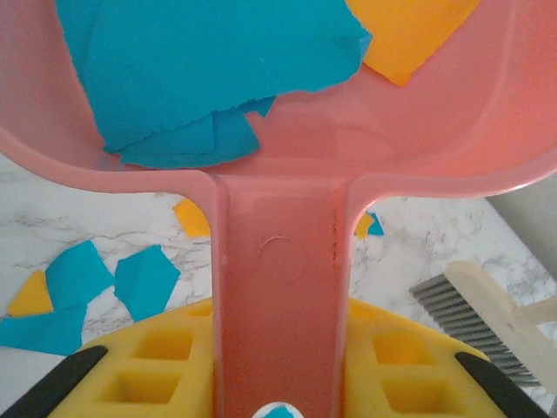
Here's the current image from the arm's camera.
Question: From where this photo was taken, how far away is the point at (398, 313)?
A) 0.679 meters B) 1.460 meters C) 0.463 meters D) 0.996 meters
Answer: C)

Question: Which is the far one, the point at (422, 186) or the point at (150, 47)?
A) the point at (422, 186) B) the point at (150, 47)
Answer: B)

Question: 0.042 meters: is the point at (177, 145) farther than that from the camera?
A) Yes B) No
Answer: A)

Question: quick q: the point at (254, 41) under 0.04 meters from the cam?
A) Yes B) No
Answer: B)

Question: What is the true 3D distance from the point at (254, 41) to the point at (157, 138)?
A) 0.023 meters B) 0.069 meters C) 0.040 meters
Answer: C)

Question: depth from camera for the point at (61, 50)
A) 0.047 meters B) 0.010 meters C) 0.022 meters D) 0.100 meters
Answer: D)

